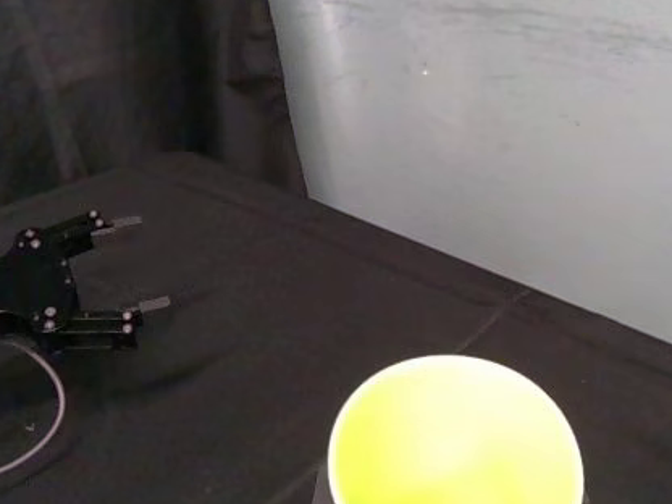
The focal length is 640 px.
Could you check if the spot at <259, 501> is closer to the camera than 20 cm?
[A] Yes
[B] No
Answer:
[B]
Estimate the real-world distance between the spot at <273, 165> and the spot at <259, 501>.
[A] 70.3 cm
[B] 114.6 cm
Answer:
[A]
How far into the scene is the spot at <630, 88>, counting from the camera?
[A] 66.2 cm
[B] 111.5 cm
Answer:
[A]
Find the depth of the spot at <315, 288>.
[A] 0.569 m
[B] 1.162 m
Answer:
[A]
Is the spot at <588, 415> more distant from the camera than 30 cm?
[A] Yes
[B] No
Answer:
[A]
